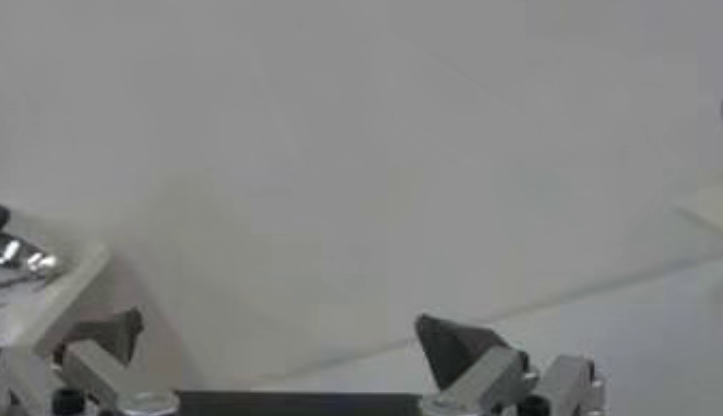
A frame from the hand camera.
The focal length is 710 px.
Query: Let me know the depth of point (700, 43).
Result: 674mm
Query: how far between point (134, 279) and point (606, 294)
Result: 482mm
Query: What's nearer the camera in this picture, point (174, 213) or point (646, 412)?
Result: Point (646, 412)
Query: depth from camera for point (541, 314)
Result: 735mm
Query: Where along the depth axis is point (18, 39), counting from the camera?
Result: 679mm
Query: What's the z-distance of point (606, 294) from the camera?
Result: 727mm
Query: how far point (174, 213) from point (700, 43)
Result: 527mm
